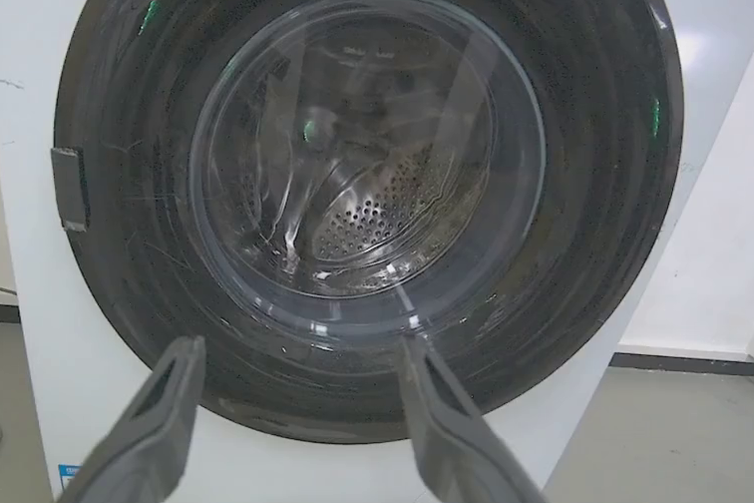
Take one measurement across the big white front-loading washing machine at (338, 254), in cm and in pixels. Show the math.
Real size ≈ 56.2 cm
Endpoints: (12, 254), (658, 254)
Apparent size = 658 - 12 = 646 px
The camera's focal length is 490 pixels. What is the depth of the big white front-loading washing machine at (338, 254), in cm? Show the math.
Distance from the camera = focal length · real size / apparent size = 490 · 56.2 / 646 = 42.6 cm
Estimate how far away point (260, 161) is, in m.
0.45
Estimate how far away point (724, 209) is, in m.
1.01
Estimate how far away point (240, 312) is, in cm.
47.7
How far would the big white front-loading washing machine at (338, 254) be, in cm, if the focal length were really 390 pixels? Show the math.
Distance from the camera = focal length · real size / apparent size = 390 · 56.2 / 646 = 33.9 cm
